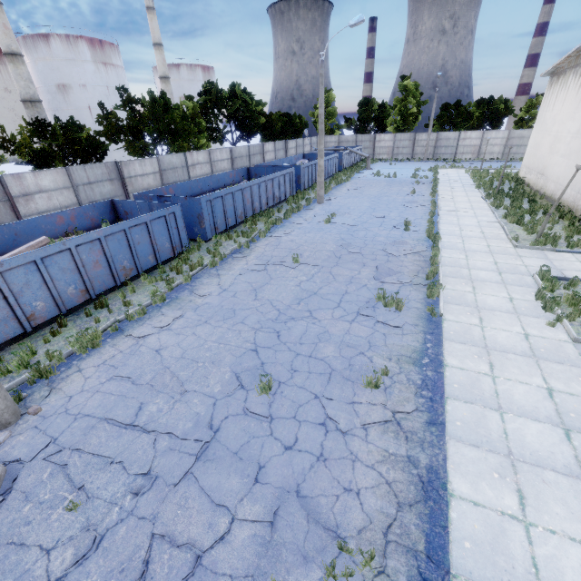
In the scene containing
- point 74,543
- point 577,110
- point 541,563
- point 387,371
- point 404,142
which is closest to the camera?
point 541,563

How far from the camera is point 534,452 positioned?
16.4ft

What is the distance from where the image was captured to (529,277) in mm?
10492

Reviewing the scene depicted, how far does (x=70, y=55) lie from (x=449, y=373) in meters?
59.0

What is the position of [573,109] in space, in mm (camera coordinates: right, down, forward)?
(18100, -11592, 18594)

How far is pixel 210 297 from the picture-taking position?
10.1 metres

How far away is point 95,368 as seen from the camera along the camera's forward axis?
23.7ft

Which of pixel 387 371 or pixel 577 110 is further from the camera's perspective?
pixel 577 110

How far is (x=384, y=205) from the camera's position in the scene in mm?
20531

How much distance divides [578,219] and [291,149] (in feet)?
100

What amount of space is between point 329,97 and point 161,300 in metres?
49.4

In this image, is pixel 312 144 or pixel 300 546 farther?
pixel 312 144

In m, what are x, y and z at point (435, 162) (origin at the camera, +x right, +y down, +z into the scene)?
(20.76, -18.42, 41.66)

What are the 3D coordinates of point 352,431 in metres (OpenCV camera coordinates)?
(1.17, 2.66, 5.47)

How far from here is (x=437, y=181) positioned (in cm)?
2689

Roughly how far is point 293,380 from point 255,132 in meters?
33.1

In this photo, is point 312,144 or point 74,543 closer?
point 74,543

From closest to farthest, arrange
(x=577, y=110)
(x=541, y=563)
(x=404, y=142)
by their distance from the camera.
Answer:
(x=541, y=563), (x=577, y=110), (x=404, y=142)

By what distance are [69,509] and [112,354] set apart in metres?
3.87

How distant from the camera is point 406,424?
18.2ft

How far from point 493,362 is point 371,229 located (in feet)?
34.3

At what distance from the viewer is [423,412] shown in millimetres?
5770

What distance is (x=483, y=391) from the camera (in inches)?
242
